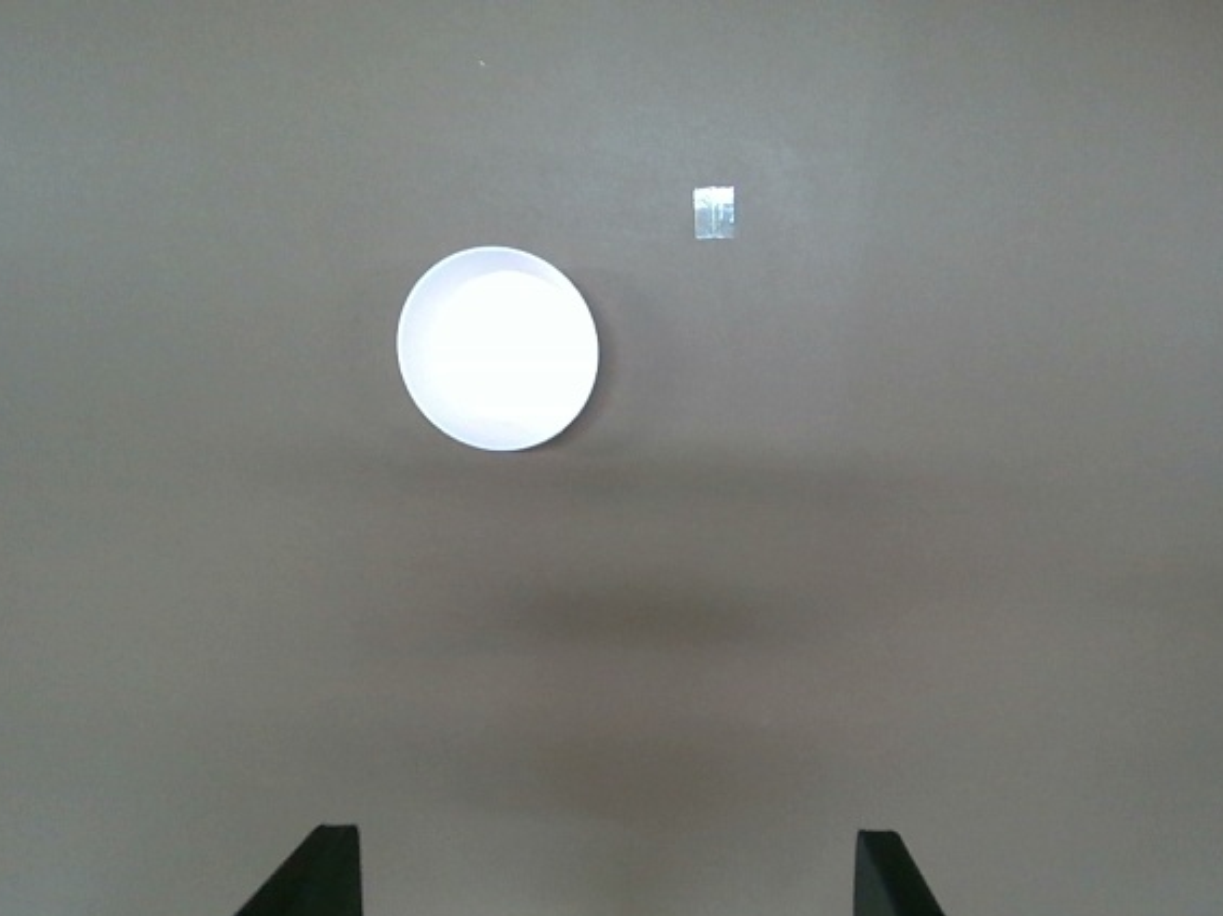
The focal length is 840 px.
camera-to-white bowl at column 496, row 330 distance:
21 inches
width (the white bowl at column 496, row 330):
5 inches
